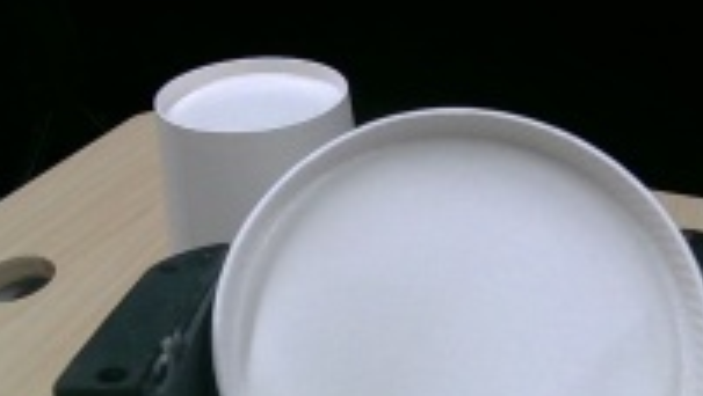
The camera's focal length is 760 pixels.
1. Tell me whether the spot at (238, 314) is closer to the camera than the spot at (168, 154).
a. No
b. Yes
b
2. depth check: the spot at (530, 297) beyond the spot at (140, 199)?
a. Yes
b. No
b
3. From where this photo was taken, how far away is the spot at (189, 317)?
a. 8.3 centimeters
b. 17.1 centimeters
a
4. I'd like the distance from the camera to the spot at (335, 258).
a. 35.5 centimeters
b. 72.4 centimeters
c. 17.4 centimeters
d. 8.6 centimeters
d
